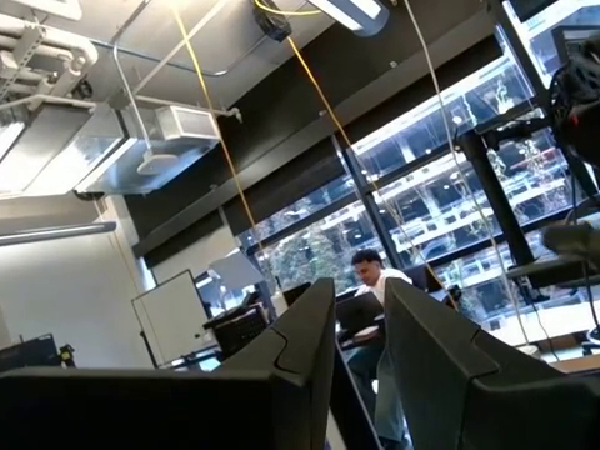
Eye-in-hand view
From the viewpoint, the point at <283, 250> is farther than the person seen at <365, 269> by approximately 0.9 metres.
